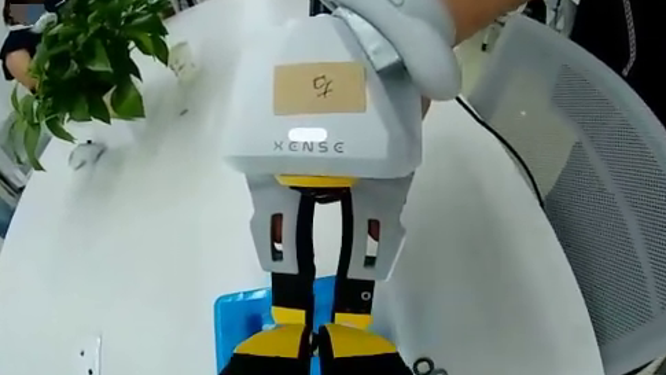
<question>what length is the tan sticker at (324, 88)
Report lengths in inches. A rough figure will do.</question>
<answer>1 in</answer>
